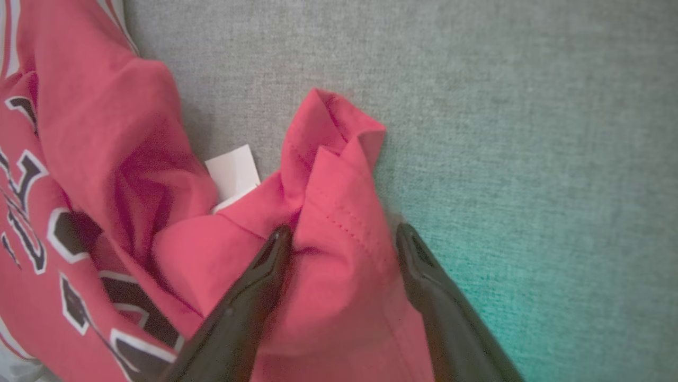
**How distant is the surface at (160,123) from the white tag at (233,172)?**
3.3 cm

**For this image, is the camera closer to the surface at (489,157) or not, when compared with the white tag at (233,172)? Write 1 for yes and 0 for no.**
1

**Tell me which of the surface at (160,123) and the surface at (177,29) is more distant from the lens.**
the surface at (177,29)

